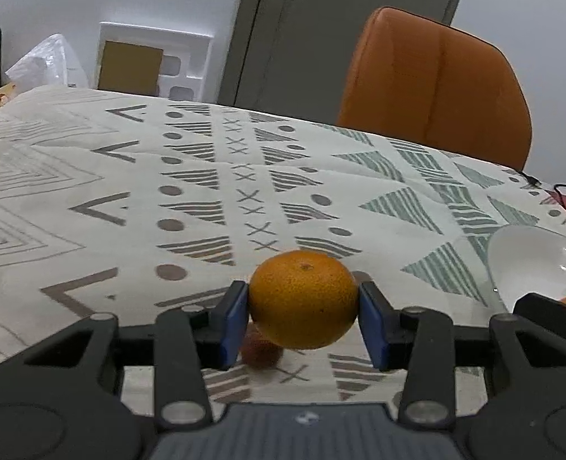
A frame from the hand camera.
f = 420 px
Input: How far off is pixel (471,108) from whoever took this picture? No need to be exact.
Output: 80 centimeters
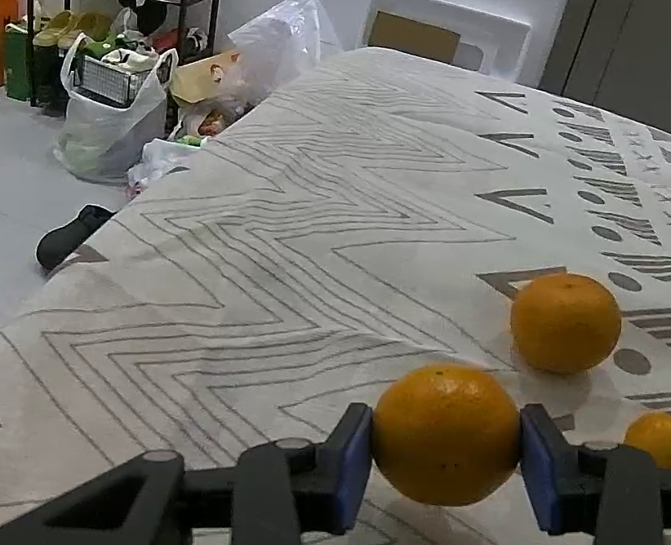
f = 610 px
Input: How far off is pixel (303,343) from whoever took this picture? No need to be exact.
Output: 22 centimeters
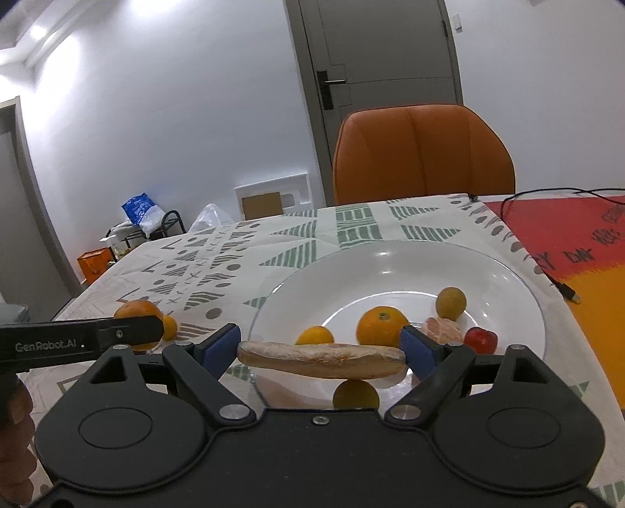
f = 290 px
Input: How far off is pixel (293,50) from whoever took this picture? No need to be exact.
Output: 134 centimeters
